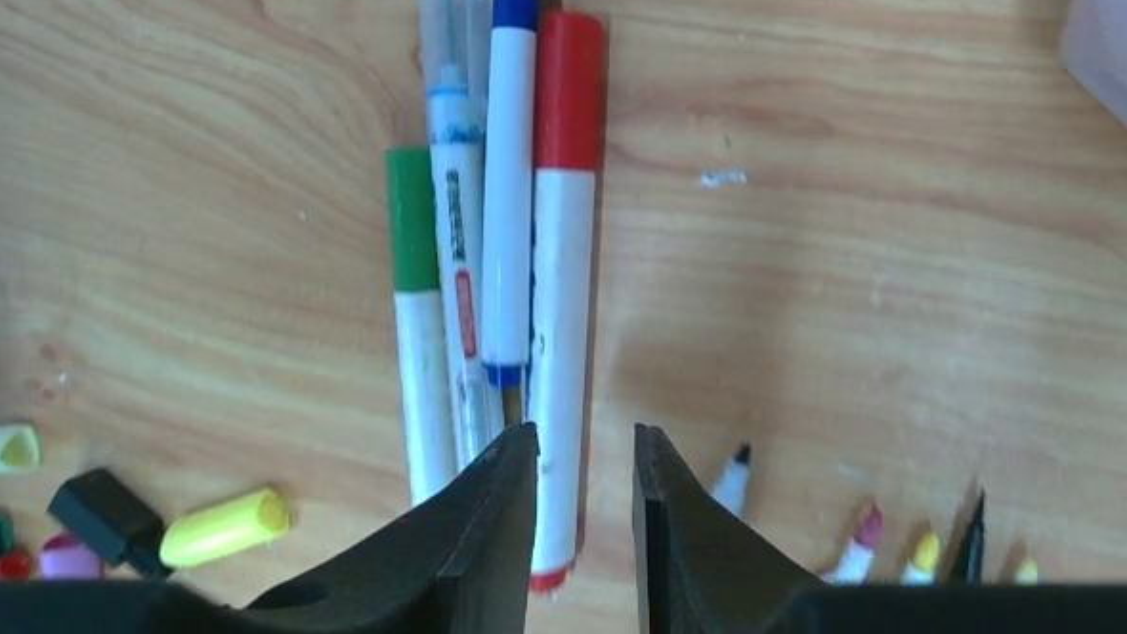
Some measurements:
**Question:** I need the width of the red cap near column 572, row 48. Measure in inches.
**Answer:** around 0.5 in

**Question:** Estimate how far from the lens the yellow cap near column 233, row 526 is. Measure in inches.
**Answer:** around 7.8 in

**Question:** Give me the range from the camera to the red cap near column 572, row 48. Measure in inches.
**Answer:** around 6.3 in

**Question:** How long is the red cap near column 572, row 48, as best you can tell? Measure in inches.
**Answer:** around 1.2 in

